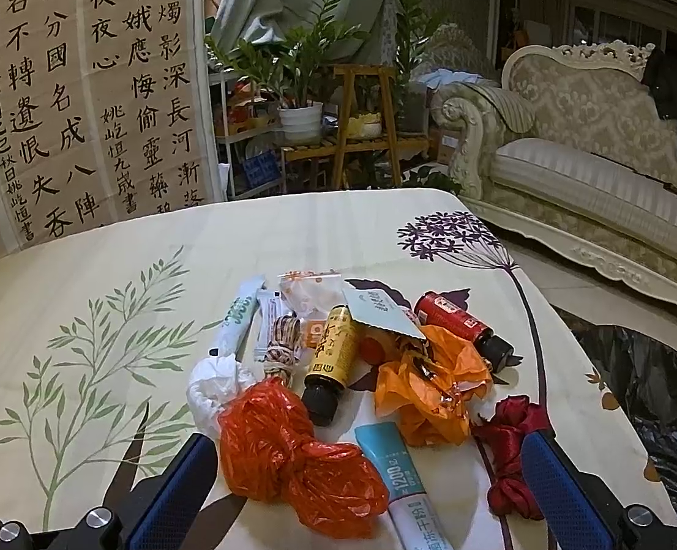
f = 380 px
Does the knotted dark red ribbon at (508, 460) appear closer to the camera than the pale green card at (381, 312) in this picture? Return a boolean.
Answer:
True
Does the yellow bottle at (332, 363) appear closer to the camera than the teal sachet at (412, 505) in this picture? Return a boolean.
Answer:
False
Does the crumpled orange bag at (423, 388) appear closer to the camera than the spot at pixel (180, 64) in this picture? Return a boolean.
Answer:
True
